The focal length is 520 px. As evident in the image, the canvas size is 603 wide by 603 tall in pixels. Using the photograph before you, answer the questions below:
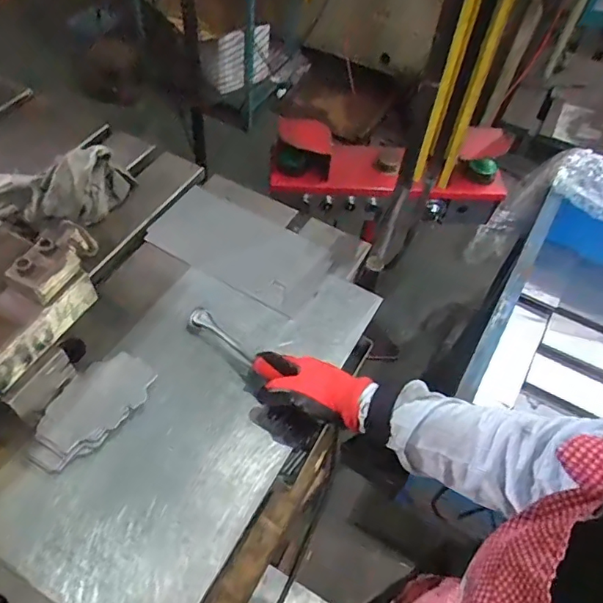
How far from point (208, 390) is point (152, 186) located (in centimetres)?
37.3

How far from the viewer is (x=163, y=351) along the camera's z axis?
2.225 feet

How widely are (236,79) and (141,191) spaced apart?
6.099 feet

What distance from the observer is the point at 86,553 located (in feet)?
1.738

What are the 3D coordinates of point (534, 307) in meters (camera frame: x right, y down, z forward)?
(0.711, 0.017, 1.594)

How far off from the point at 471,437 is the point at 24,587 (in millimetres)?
452

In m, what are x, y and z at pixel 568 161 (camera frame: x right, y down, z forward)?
(0.771, -0.405, 1.504)

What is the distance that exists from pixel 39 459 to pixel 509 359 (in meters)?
1.328

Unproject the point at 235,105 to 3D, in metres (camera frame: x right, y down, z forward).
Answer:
(-0.337, -0.997, 2.652)

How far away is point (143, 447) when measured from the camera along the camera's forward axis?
0.584m

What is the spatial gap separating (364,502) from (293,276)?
0.956 m

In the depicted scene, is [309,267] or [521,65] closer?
[309,267]

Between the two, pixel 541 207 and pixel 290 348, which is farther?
pixel 541 207

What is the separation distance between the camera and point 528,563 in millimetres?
246

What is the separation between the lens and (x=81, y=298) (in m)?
0.583

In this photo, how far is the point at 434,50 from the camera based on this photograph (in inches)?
28.19

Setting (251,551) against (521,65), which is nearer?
(251,551)

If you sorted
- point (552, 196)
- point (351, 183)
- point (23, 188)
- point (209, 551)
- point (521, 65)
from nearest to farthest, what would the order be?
point (209, 551)
point (23, 188)
point (351, 183)
point (552, 196)
point (521, 65)

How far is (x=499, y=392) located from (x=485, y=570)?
1322 millimetres

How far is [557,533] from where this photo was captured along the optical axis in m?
0.245

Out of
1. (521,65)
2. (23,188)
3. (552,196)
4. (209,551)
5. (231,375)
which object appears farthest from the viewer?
(521,65)

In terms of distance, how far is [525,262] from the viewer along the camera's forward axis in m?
1.380

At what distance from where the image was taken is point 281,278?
2.508 ft
